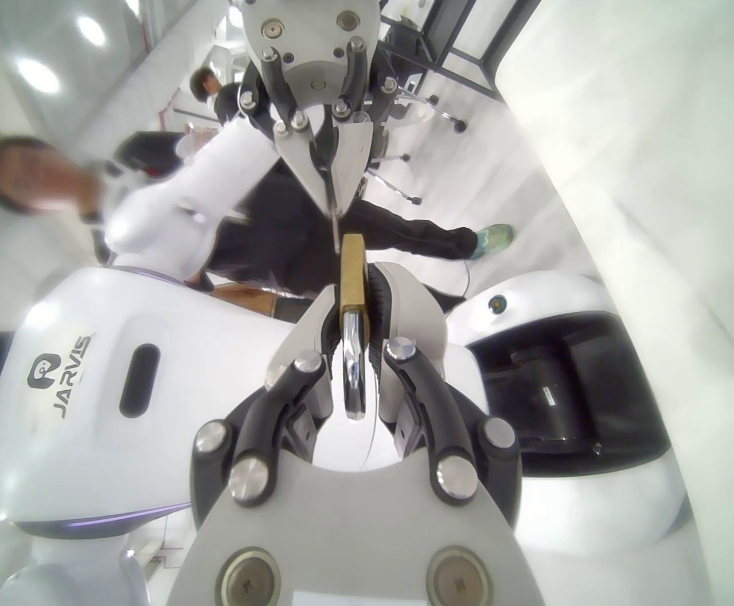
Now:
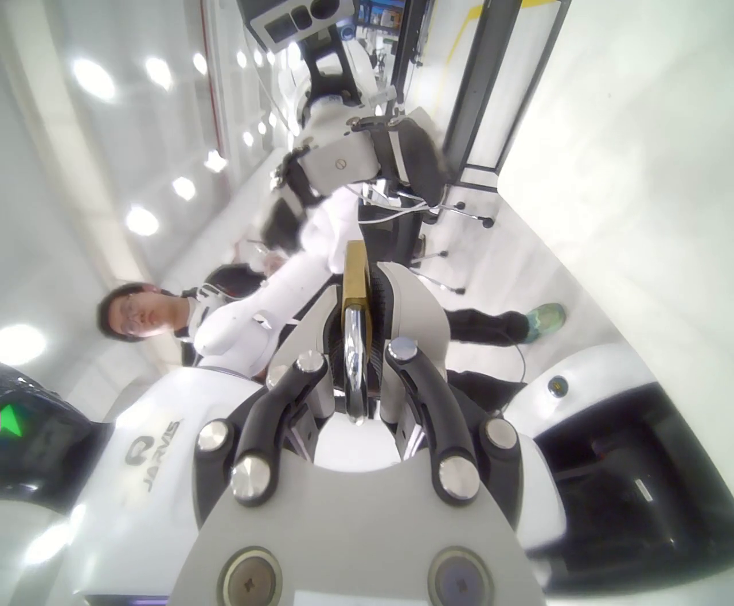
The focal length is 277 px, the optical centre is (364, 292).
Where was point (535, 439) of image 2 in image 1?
[467, 347]
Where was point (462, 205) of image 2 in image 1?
[435, 100]
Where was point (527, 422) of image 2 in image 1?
[462, 333]
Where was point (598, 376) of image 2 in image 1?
[537, 299]
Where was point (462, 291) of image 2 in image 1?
[418, 201]
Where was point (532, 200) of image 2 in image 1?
[533, 101]
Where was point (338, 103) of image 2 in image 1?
out of view
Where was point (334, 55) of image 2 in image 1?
out of view
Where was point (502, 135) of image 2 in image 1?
[496, 20]
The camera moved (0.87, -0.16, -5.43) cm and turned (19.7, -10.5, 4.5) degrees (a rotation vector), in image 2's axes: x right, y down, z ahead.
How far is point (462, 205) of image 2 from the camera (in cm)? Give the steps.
Match in image 1: (435, 100)
Lens distortion: small
Without the rotation = (435, 100) rotated by (-19.7, 10.5, -4.5) degrees = (466, 205)
Shift in x = 466 - 462 = 4 px, too small to triangulate
Depth by eye ≈ 196.8 cm
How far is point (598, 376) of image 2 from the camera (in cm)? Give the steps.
Match in image 1: (537, 299)
Lens distortion: too large to triangulate
Depth by eye ≈ 53.6 cm
